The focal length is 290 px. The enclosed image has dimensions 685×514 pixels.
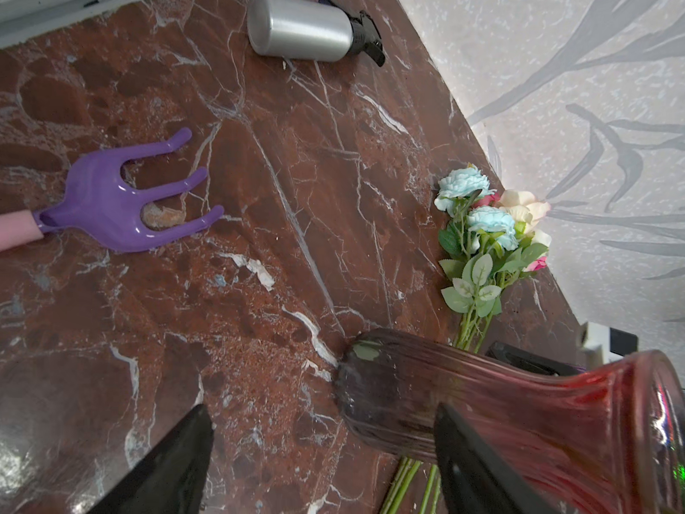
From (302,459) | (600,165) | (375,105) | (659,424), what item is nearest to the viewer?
(659,424)

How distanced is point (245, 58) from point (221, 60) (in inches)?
1.08

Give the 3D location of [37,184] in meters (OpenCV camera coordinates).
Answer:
(-0.199, -0.044, 0.173)

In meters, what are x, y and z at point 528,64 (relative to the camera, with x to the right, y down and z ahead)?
(0.297, -0.290, 0.486)

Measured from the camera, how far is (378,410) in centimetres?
25.3

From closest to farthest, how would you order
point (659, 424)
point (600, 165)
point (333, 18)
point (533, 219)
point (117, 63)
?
point (659, 424) < point (117, 63) < point (333, 18) < point (533, 219) < point (600, 165)

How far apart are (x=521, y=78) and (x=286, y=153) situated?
447mm

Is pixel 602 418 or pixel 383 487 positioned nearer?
pixel 602 418

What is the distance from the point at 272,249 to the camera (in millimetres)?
270

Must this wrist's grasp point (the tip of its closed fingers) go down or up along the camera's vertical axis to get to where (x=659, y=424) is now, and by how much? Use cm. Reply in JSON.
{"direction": "down", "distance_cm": 1.9}

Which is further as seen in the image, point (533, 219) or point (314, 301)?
point (533, 219)

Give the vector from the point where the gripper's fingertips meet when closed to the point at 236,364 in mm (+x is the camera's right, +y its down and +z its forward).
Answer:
(-81, 33, 141)

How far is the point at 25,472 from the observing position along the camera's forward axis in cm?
15.4

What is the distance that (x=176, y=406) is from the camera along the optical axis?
20.4 cm

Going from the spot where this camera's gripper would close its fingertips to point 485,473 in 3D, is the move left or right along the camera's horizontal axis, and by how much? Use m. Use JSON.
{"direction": "right", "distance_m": 0.040}

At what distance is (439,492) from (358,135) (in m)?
0.420

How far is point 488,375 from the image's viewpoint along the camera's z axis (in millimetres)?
212

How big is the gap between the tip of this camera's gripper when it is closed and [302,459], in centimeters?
20.5

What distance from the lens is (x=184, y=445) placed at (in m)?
0.073

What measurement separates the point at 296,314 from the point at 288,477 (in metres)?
0.130

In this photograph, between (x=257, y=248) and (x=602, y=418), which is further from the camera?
(x=257, y=248)

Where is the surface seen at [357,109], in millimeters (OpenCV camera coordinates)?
(17, -177, 372)

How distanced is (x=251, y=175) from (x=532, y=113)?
51.8 cm

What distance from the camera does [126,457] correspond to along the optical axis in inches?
7.19

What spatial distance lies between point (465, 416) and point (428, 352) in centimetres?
4.8

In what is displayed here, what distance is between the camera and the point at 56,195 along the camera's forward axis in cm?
17.9

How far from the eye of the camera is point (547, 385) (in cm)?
18.6
